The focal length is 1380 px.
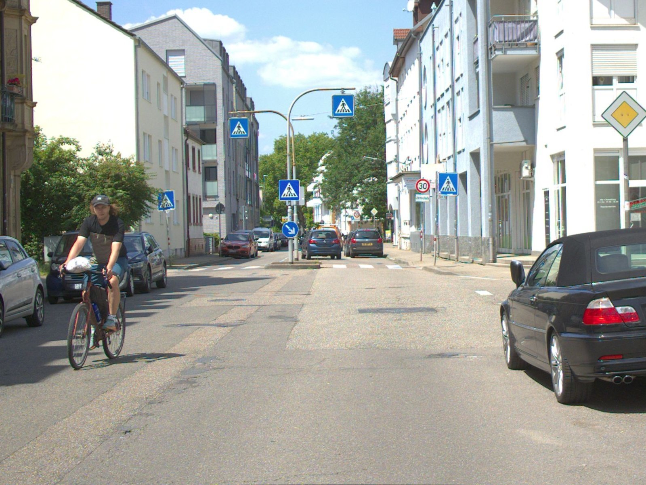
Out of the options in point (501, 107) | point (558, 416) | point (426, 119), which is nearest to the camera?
point (558, 416)

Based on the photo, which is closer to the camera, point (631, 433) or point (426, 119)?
point (631, 433)

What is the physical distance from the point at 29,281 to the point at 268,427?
11429mm

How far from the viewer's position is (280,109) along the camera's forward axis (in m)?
56.1

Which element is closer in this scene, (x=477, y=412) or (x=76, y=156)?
(x=477, y=412)

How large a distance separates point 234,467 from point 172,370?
5.62m

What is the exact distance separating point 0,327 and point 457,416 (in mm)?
9864

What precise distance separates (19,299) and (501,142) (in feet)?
90.9

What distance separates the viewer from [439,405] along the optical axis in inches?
452

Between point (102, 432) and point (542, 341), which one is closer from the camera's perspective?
point (102, 432)

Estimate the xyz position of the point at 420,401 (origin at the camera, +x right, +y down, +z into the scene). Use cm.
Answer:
(83, 133, 1169)

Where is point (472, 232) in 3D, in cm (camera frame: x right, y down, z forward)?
(581, -40, 5361)

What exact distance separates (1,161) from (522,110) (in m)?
17.9

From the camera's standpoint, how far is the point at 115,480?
26.6ft

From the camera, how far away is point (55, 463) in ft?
28.3

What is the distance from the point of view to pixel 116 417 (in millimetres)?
10657

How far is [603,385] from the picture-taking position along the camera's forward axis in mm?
10996

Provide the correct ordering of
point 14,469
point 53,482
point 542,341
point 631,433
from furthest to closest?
point 542,341 → point 631,433 → point 14,469 → point 53,482

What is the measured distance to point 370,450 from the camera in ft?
30.2

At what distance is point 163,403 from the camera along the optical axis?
1154 cm

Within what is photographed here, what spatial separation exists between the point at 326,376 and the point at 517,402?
254 centimetres

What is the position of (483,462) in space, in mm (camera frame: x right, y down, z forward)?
(1020, 1388, 8809)

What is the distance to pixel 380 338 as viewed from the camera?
17.9 meters
